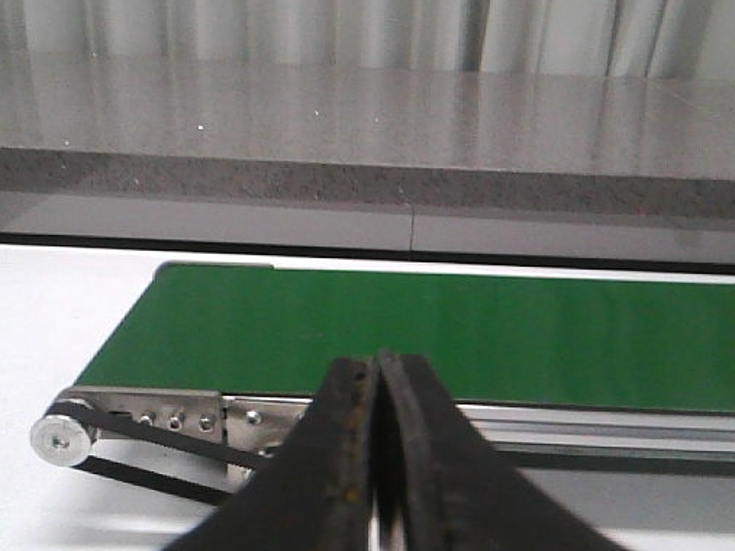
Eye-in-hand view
Question: From where this photo was taken, how far away is the spot at pixel (367, 482)? Round it. Tell me briefly.
Answer: Maybe 9 cm.

Question: How far off is the spot at pixel (545, 36) from whoever took this picture? Round it. Tell me briefly.
Answer: About 118 cm.

Question: What's the distance to the spot at pixel (115, 502) from the camera position? Round it. Tell me briefly.
Answer: 38 cm, roughly.

Question: Who is nearer to the camera, the spot at pixel (695, 412) or the spot at pixel (677, 268)? Tell me briefly.
Answer: Should be the spot at pixel (695, 412).

Question: Guess how far the spot at pixel (19, 334) is from the lens. Round it. Tell me briefly.
Answer: The spot at pixel (19, 334) sits about 53 cm away.

Question: Where along the depth axis is the spot at pixel (716, 270), counting from the camera? Round it. Tell me briefly.
Answer: Maybe 67 cm.

